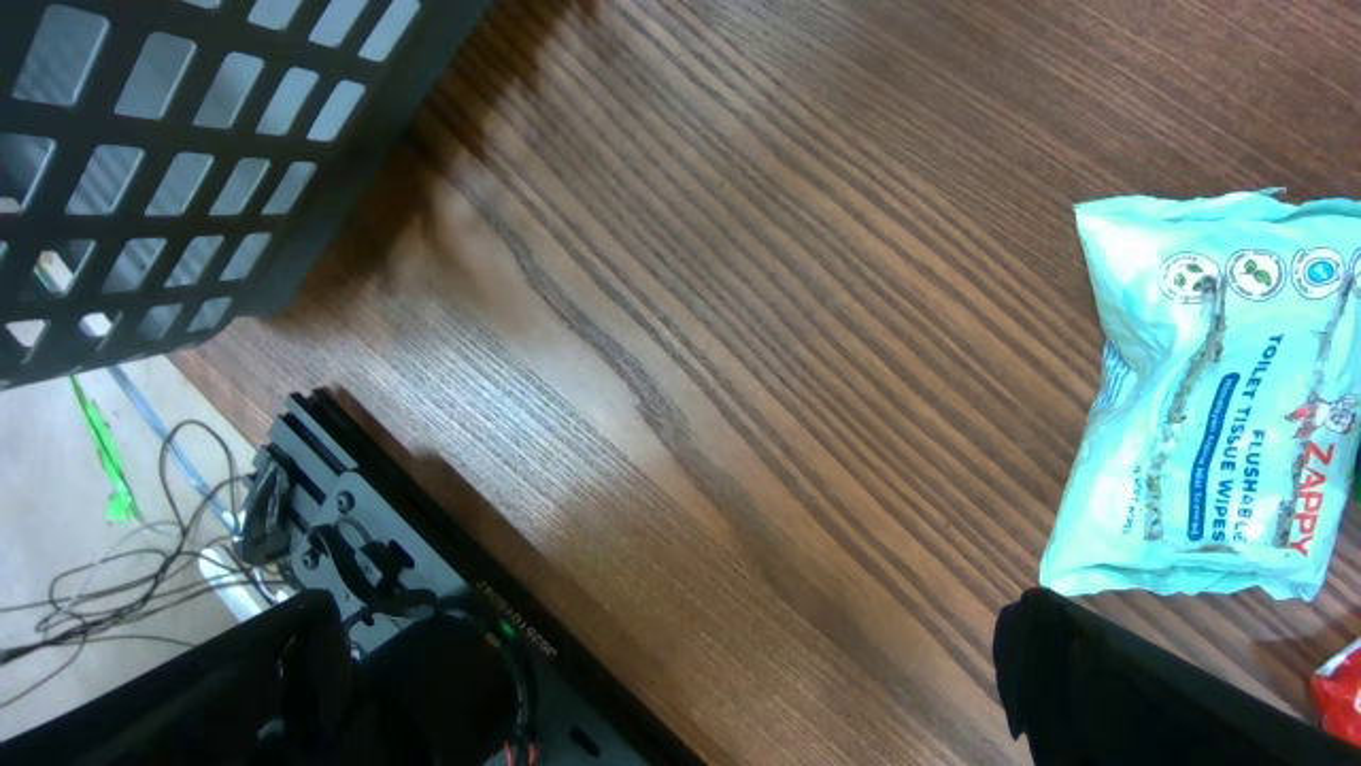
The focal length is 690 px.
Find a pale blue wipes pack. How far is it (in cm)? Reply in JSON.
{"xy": [1202, 405], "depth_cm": 18.8}
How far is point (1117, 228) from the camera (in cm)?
19.1
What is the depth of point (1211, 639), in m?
0.23
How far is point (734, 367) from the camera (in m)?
0.27
